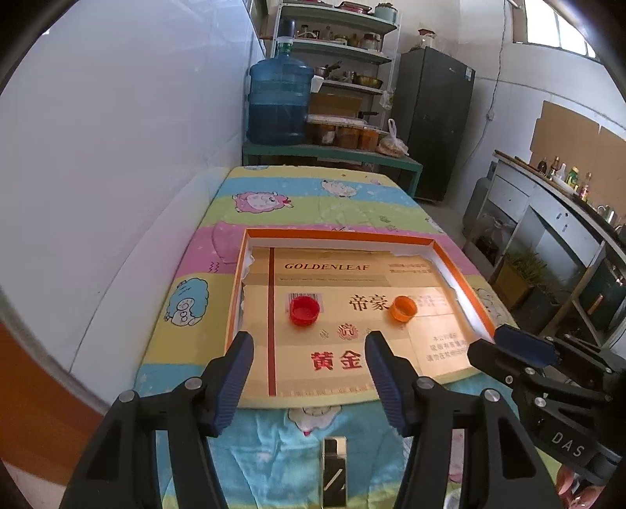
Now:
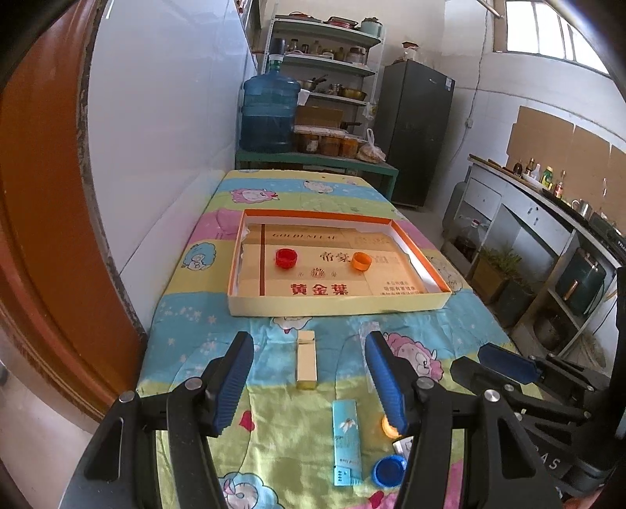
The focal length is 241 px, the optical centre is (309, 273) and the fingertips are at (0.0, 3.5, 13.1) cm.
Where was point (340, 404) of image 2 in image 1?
out of view
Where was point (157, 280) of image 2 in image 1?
[133, 343]
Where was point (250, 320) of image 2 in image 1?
[256, 416]
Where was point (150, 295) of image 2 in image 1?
[124, 370]
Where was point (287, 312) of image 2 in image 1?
[307, 401]
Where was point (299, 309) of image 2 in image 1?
[324, 396]
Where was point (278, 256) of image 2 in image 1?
[294, 306]
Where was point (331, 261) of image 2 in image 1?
[365, 311]
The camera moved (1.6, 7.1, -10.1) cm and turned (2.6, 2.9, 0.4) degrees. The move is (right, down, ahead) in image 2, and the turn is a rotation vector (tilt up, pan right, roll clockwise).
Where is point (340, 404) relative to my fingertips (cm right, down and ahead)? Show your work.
Match in image 1: out of view, so can't triangulate
Estimated depth ≈ 19.2 cm
Right of the camera ≈ 2.8 cm
Down from the camera ≈ 11.8 cm
Offset = (right, down, depth) − fingertips = (2.8, 11.8, 19.2) − (0.0, 3.5, 13.1) = (2.8, 8.3, 6.1) cm
Would the fingertips close on that exact spot? no
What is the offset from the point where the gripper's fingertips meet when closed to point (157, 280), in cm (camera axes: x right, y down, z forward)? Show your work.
Match in image 1: (133, 343)
Lens distortion: too large to triangulate
Estimated depth ≈ 26.9 cm
Right of the camera ≈ -19.9 cm
Down from the camera ≈ 0.9 cm
Offset = (right, down, depth) − fingertips = (-19.9, 0.9, 26.9) − (0.0, 3.5, 13.1) = (-19.9, -2.6, 13.8) cm
Would the fingertips close on that exact spot? no
